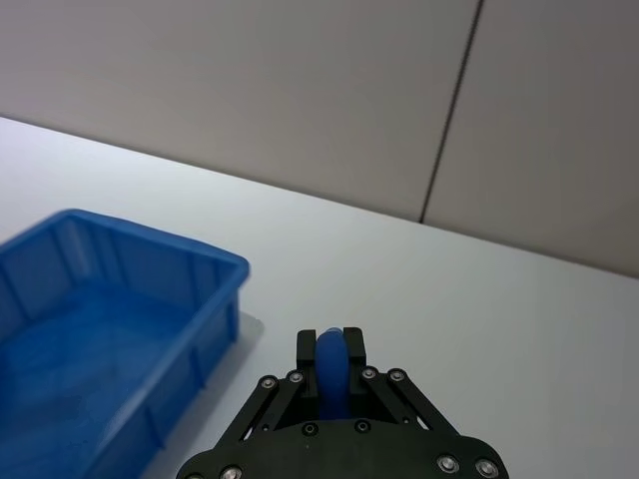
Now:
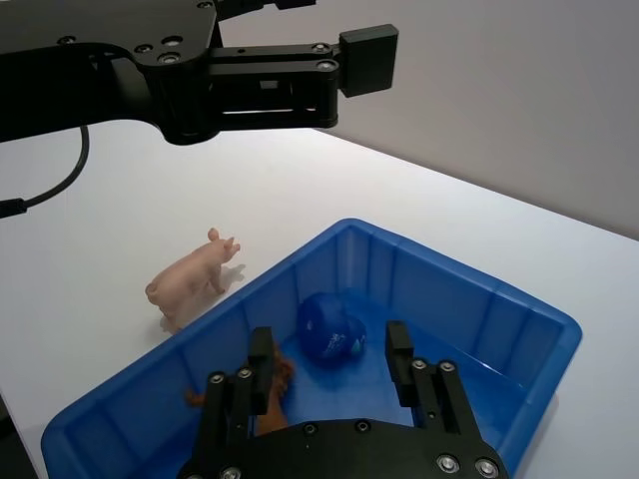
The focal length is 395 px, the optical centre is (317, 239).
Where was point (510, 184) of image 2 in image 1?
[253, 168]
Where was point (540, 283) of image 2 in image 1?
[266, 244]
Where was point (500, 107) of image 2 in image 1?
[228, 103]
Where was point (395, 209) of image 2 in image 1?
[148, 201]
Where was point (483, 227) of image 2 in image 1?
[227, 206]
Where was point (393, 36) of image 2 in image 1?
out of view
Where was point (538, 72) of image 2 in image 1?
[248, 72]
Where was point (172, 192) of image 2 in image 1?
out of view
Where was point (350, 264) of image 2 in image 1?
[82, 254]
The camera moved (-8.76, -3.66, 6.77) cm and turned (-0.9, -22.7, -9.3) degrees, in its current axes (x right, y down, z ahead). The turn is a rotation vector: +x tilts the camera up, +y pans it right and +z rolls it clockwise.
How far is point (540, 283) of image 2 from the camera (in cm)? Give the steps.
Same point in image 1: (266, 244)
Lens distortion: small
Without the rotation = (266, 244) rotated by (0.9, 22.7, 9.3) degrees = (425, 242)
Disparity in x = 425 − 540 = -115 px
Pixels from centre = 425 − 317 = 108 px
Depth = (focal length × move right − pixels from centre × move ahead) / disparity = (395 × (-8.76) − 108 × 6.77) / (-115) = (-3460.2 − 731.16) / (-115) = -4191.36 / (-115) = 36.4 cm
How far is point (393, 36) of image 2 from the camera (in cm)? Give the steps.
Same point in image 1: out of view, so can't triangulate
Estimated depth ≈ 11.9 cm
